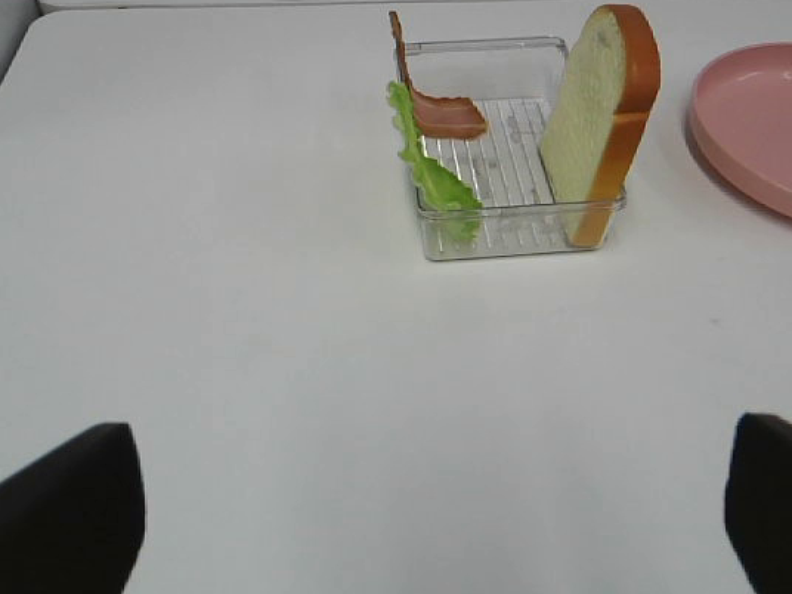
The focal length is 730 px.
How far left or right should I steer the arm to line up with the lettuce leaf at [423, 178]? Measure in cm. 0.2 cm to the left
Suppose you drive the end effector forward by 64 cm. Would you still come up short of the lettuce leaf at [423, 178]? Write 1 for yes and 0 for no. 0
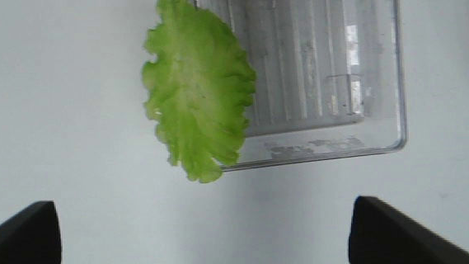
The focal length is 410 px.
Suppose you drive the end effector forward by 20 cm. Would you still come up short of the lettuce leaf? Write 1 for yes and 0 for no. 0
